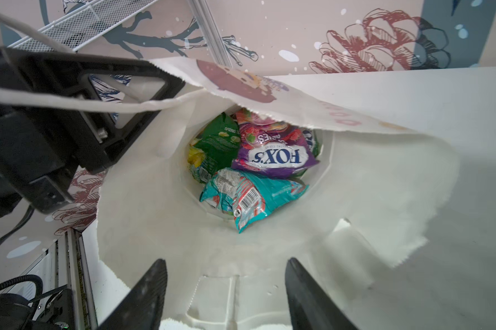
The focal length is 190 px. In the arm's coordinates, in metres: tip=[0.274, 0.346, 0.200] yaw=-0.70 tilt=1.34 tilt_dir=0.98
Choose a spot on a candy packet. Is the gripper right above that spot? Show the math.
Candy packet: pixel (245, 194)
Going straight down, the gripper lands at: (269, 309)
Offset right in the image: about -0.023 m
Offset up in the image: about 0.138 m
Image right, in the arm's axes = (cos(yaw), sin(yaw)) = (cos(-0.70), sin(-0.70)) = (0.765, -0.644)
Image up, in the arm's axes = (-sin(yaw), cos(yaw)) = (0.644, 0.765)
Move = offset right * image right + offset up * image up = -0.023 * (0.765, -0.644) + 0.138 * (0.644, 0.765) = (0.071, 0.120) m
New position = tip + move = (0.274, 0.346) + (0.071, 0.120) = (0.345, 0.466) m
Distance to move = sqrt(0.071^2 + 0.120^2) = 0.139 m
Lined up (within 0.02 m)? 0.139 >= 0.02, so no
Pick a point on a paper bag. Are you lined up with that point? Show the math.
Paper bag: pixel (215, 274)
Going straight down, the gripper lands at: (269, 309)
Offset right in the image: about -0.054 m
Offset up in the image: about 0.035 m
Image right, in the arm's axes = (cos(yaw), sin(yaw)) = (cos(-0.70), sin(-0.70)) = (0.765, -0.644)
Image up, in the arm's axes = (-sin(yaw), cos(yaw)) = (0.644, 0.765)
Move = offset right * image right + offset up * image up = -0.054 * (0.765, -0.644) + 0.035 * (0.644, 0.765) = (-0.019, 0.062) m
New position = tip + move = (0.274, 0.346) + (-0.019, 0.062) = (0.255, 0.408) m
Distance to move = sqrt((-0.019)^2 + 0.062^2) = 0.065 m
Lined up (within 0.02 m)? 0.065 >= 0.02, so no
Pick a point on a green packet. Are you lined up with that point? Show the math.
Green packet: pixel (215, 145)
Going straight down, the gripper lands at: (269, 309)
Offset right in the image: about -0.057 m
Offset up in the image: about 0.218 m
Image right, in the arm's axes = (cos(yaw), sin(yaw)) = (cos(-0.70), sin(-0.70)) = (0.765, -0.644)
Image up, in the arm's axes = (-sin(yaw), cos(yaw)) = (0.644, 0.765)
Move = offset right * image right + offset up * image up = -0.057 * (0.765, -0.644) + 0.218 * (0.644, 0.765) = (0.097, 0.203) m
New position = tip + move = (0.274, 0.346) + (0.097, 0.203) = (0.371, 0.549) m
Distance to move = sqrt(0.097^2 + 0.203^2) = 0.225 m
Lined up (within 0.02 m)? 0.225 >= 0.02, so no
